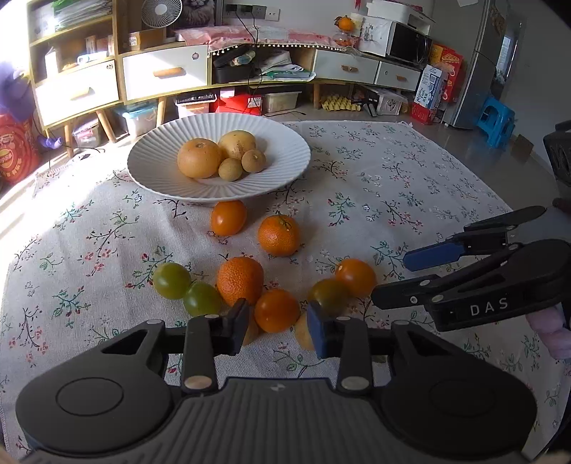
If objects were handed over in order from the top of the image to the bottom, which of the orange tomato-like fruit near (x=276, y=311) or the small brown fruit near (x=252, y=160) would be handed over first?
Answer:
The small brown fruit.
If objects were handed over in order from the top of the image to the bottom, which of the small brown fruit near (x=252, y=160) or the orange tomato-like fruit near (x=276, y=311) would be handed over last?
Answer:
The orange tomato-like fruit.
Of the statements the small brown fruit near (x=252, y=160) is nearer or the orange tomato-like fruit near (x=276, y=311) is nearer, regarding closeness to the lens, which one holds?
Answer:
The orange tomato-like fruit is nearer.
